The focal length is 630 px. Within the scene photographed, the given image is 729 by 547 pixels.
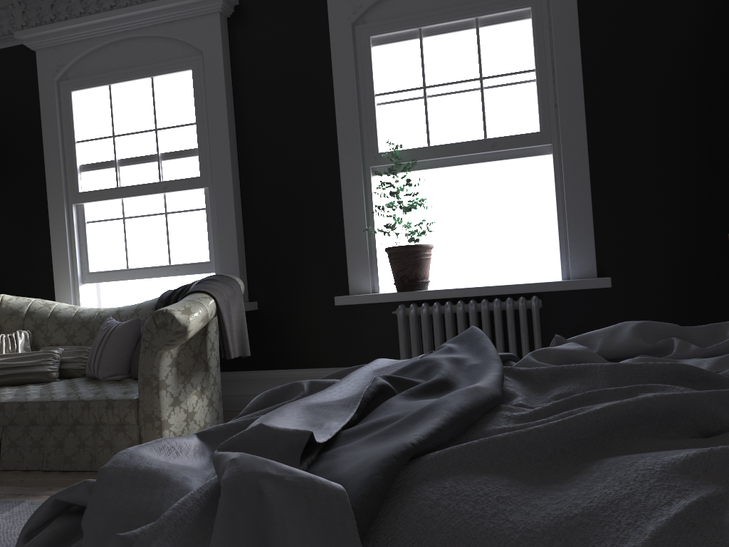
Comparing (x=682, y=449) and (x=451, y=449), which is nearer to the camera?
(x=451, y=449)

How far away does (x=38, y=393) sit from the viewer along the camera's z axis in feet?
13.5

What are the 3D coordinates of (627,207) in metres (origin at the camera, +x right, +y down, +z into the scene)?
(1.89, -0.56, 4.54)

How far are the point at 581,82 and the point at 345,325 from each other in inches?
99.5

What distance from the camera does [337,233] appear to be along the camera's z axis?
202 inches

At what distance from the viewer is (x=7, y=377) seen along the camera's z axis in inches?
179

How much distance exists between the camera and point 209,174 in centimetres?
529

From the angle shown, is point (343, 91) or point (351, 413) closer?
point (351, 413)

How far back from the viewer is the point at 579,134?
4480 millimetres

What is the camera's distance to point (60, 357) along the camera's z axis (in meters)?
4.71

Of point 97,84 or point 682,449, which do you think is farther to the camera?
point 97,84

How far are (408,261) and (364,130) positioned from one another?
1.12m

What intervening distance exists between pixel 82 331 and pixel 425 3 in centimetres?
368

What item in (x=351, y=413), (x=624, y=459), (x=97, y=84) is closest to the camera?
(x=624, y=459)

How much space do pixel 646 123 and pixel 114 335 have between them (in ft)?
13.3

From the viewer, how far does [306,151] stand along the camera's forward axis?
5.18 m

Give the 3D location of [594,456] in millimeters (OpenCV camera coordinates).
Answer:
(418, 310, 1150)

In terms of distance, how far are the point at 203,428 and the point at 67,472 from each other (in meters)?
0.82

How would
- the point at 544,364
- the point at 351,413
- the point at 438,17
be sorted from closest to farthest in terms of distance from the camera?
the point at 351,413 → the point at 544,364 → the point at 438,17

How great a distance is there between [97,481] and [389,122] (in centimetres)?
423

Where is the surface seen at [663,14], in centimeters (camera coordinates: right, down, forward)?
(210, -191, 444)

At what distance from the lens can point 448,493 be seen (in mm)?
968

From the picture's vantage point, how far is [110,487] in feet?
3.36
